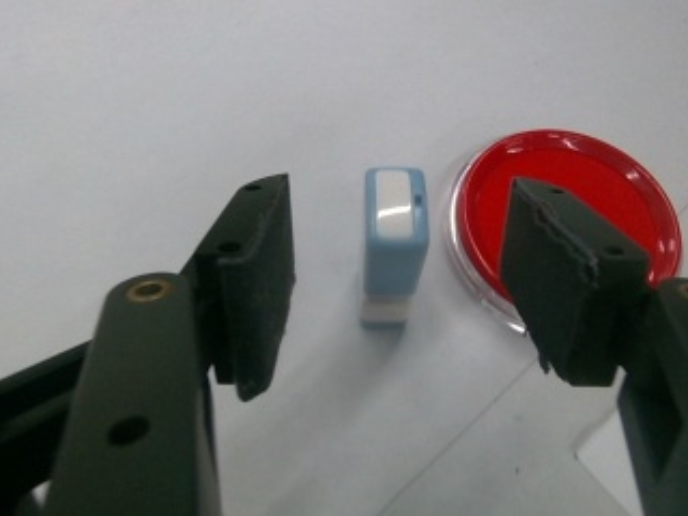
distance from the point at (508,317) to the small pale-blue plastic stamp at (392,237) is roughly 7 centimeters
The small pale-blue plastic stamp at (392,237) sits 11 centimeters from the camera.
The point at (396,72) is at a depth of 20 centimeters.
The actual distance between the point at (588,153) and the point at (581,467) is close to 11 centimeters.
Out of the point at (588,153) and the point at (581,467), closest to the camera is the point at (581,467).
